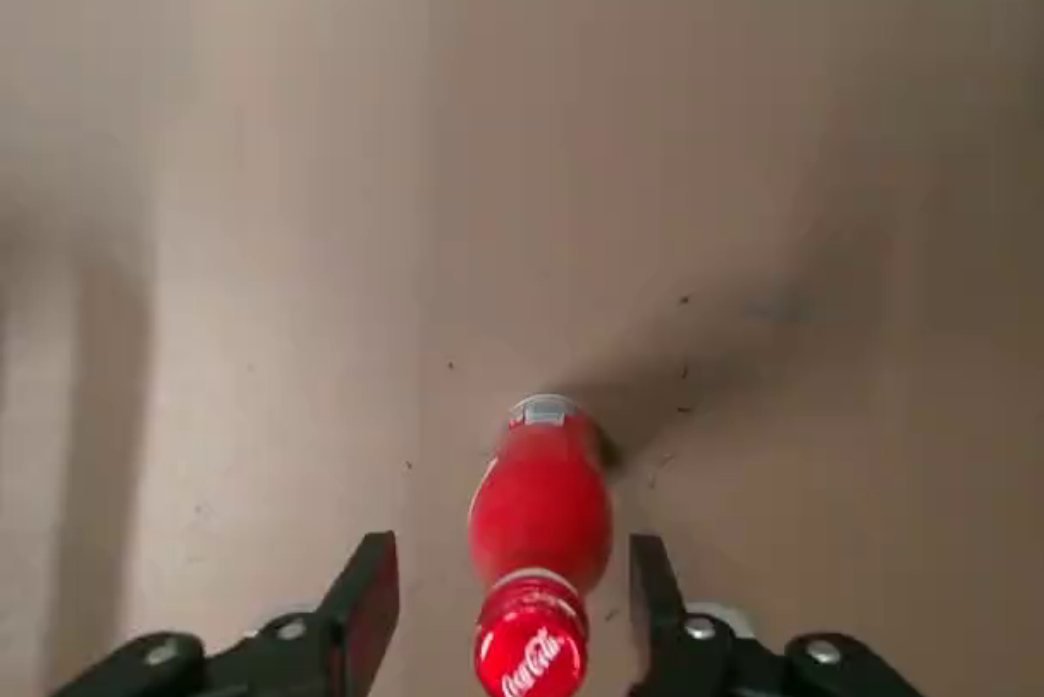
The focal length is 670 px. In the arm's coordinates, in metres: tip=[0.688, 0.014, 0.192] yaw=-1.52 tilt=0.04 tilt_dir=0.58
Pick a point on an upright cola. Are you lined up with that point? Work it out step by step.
Upright cola: at (537, 505)
Going straight down, the gripper lands at: (533, 467)
Gap right in the picture ≈ 0.003 m
Gap up in the picture ≈ -0.007 m
Picture right, in the arm's axes = (cos(yaw), sin(yaw)) = (cos(-1.52), sin(-1.52)) = (0.051, -0.999)
Picture up, in the arm's axes = (-sin(yaw), cos(yaw)) = (0.999, 0.051)
Move = gap right × picture right + gap up × picture up = 0.003 × (0.051, -0.999) + (-0.007) × (0.999, 0.051) = (-0.007, -0.003) m
Goal = tip + move = (0.688, 0.014) + (-0.007, -0.003) = (0.681, 0.011) m
Distance to move = √((-0.007)² + (-0.003)²) = 0.008 m
Lined up (within 0.02 m)? 0.008 < 0.02, so yes
